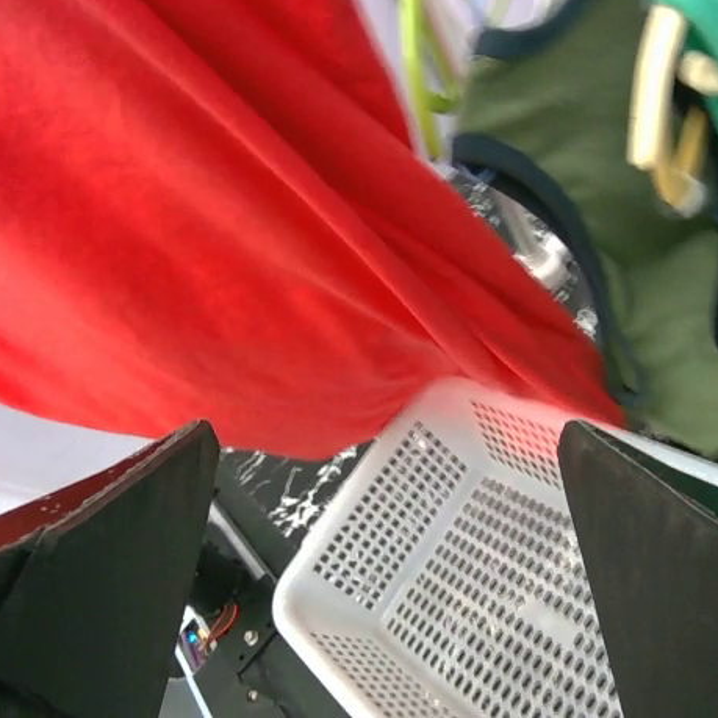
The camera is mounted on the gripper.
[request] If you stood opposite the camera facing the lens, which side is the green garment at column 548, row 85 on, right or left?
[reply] Left
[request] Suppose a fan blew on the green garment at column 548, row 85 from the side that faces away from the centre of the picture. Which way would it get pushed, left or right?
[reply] Left
